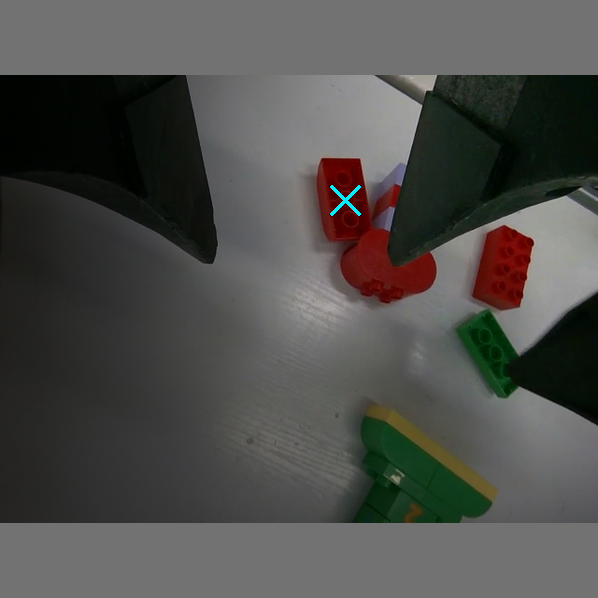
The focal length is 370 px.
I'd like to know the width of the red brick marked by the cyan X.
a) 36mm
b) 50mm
a) 36mm
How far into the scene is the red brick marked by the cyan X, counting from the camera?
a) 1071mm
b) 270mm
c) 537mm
b) 270mm
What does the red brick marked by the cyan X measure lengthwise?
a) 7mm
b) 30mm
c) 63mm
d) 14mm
c) 63mm
